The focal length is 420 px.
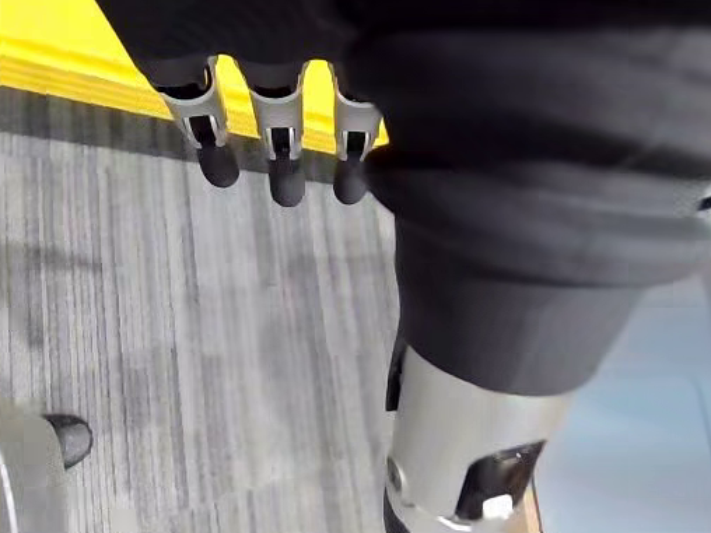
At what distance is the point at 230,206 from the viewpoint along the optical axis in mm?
678

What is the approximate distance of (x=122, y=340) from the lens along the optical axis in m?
0.563

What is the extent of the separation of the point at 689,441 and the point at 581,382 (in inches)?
21.05

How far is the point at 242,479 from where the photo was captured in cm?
61.2

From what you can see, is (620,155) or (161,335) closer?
(620,155)

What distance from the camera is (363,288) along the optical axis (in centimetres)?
78.7

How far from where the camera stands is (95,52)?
399 mm

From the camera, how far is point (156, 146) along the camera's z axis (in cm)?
63.5

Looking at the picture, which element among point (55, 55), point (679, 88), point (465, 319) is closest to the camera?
point (679, 88)

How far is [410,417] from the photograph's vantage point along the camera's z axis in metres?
0.094

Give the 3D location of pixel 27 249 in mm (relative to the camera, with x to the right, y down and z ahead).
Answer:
(-398, -21, 525)

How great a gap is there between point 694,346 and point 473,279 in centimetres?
52.9

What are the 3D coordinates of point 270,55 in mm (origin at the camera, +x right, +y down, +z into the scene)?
(-16, -40, 80)

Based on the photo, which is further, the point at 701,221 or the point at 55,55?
the point at 55,55

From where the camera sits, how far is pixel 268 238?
2.303 feet

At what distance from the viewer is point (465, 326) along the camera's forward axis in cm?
7.3

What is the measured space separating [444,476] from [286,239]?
25.50 inches

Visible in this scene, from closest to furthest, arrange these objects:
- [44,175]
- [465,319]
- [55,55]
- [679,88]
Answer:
1. [679,88]
2. [465,319]
3. [55,55]
4. [44,175]

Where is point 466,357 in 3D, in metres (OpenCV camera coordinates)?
(0.020, 0.017, 0.076)

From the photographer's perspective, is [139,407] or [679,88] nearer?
[679,88]

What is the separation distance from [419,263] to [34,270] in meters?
0.603

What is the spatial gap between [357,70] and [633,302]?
0.057 meters
